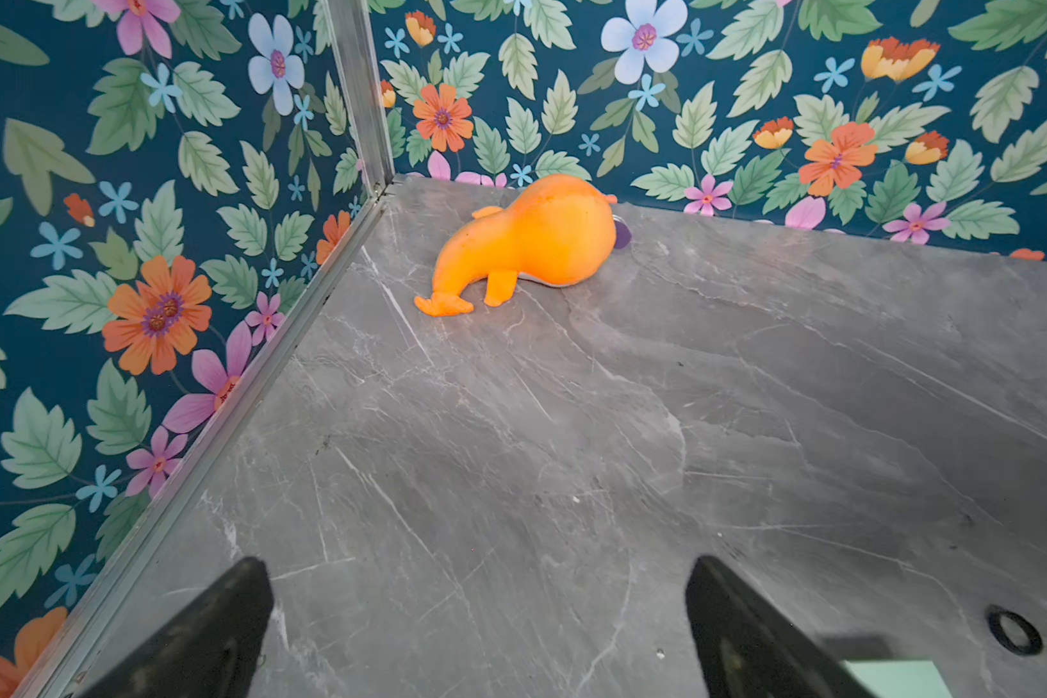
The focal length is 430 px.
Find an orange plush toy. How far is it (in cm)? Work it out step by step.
Location: (547, 239)
Opposite edges: (434, 273), (611, 213)
Span in pixels = sqrt((611 - 434)**2 + (273 - 213)**2) = 187 px
Actual span ~ 19.1 cm
Distance from the camera = focal length * actual span / span in pixels = 430 * 19.1 / 187 = 43.9 cm
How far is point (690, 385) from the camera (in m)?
0.401
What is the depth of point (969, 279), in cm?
47.6
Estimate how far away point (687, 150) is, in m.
0.536
